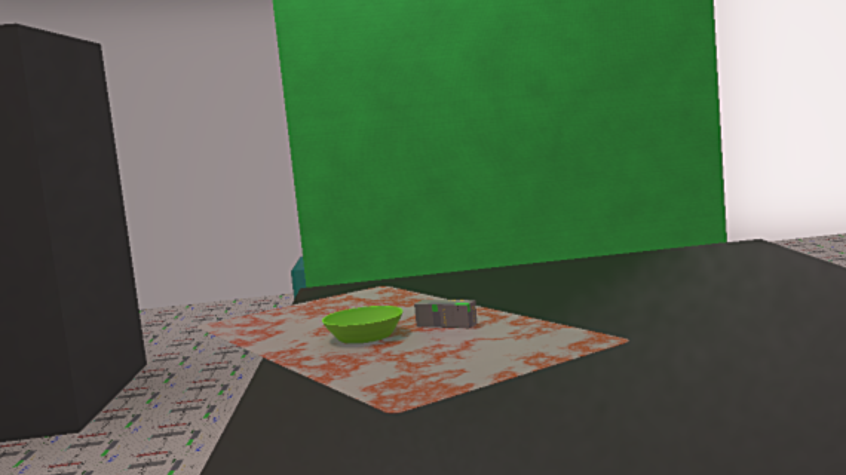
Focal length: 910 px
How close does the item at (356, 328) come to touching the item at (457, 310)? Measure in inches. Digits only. 0.6
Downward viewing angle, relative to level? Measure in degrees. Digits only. 8
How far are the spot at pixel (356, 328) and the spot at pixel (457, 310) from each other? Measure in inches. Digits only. 4.4
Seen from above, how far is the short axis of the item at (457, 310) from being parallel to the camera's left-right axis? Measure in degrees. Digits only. 59
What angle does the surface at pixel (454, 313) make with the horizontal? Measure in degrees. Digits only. 90
